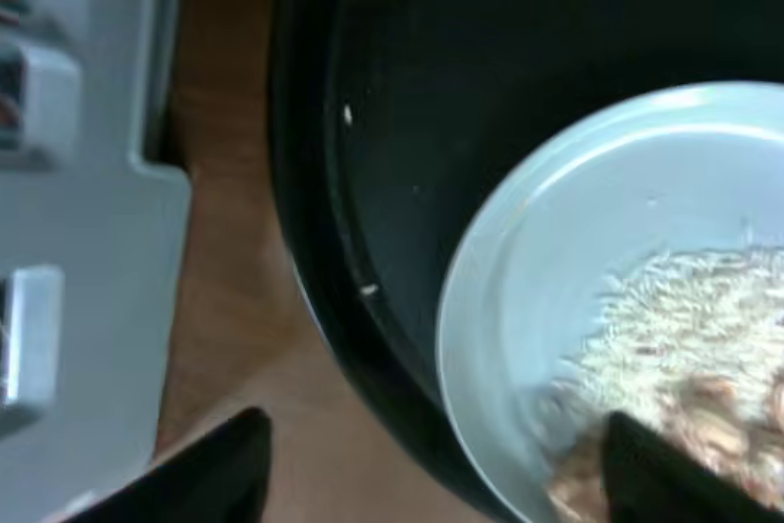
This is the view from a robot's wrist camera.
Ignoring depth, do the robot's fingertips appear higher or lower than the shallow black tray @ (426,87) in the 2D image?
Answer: In the 2D image, the robot's fingertips appear lower than the shallow black tray @ (426,87).
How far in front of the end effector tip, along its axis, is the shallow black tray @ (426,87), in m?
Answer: Still 0.129 m.
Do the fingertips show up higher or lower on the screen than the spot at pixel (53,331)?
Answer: The fingertips are lower in the photo.
